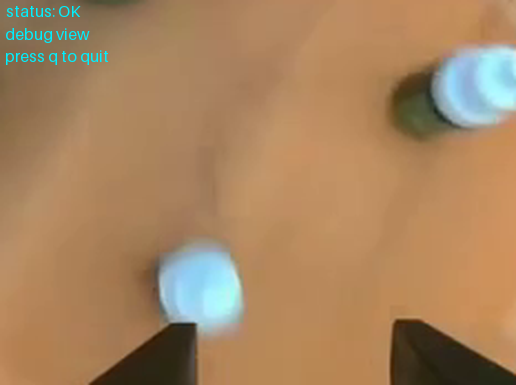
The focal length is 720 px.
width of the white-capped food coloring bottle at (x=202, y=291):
0.02 meters.
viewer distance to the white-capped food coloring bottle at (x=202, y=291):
0.17 meters.
